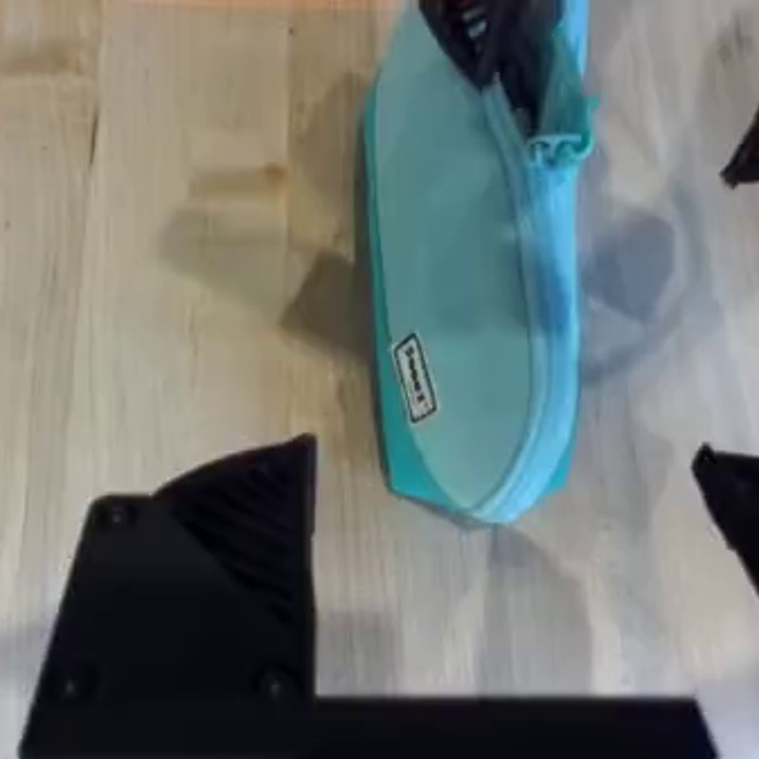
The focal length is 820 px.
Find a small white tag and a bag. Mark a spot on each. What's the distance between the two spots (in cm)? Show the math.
Small white tag: pixel (411, 363), depth ≈ 32.5 cm
Bag: pixel (476, 115), depth ≈ 30.0 cm
Gap across the image ≈ 9.2 cm
Depth gap = 32.5 − 30.0 = 2.5 cm
Total distance = √(gap across the image² + depth gap²) = √(9.2² + 2.5²) = 9.5 cm
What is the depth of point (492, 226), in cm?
29.3
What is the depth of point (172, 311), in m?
0.364
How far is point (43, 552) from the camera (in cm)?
32.8
